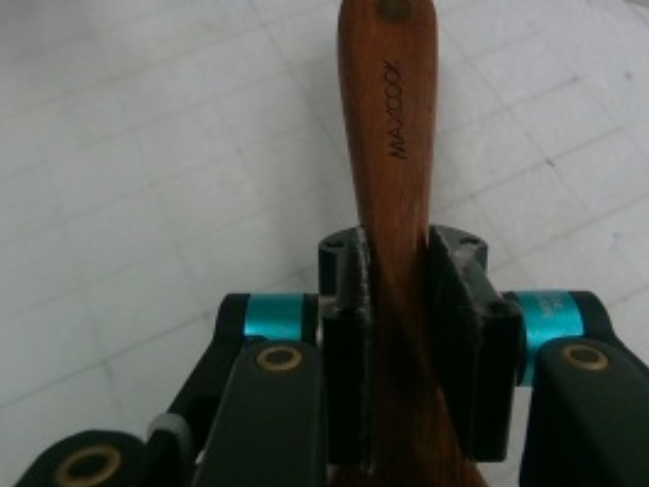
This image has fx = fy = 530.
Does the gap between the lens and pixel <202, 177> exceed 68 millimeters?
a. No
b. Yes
b.

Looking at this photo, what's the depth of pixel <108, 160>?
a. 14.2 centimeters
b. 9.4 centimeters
a.

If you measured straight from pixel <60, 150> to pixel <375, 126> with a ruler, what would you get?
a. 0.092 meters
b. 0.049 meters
a.

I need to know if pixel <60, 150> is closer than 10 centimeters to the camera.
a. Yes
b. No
b.

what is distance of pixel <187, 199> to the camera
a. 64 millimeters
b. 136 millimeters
b.

